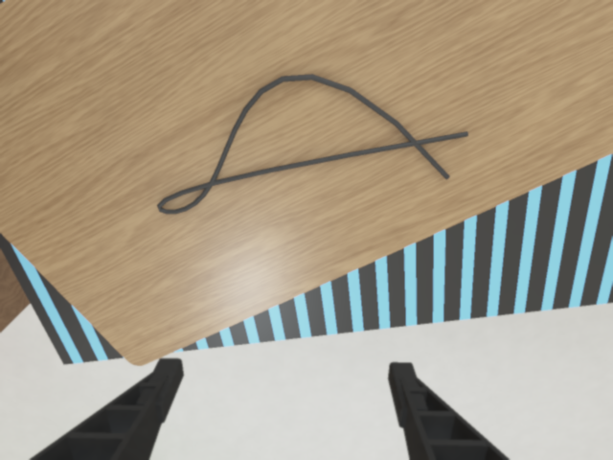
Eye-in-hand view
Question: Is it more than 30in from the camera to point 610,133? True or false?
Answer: False

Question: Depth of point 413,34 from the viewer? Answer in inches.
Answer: 14in

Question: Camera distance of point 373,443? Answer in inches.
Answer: 70in

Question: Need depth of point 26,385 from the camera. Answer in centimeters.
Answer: 159cm

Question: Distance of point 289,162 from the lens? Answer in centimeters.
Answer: 39cm

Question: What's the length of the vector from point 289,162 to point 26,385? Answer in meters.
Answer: 1.76m

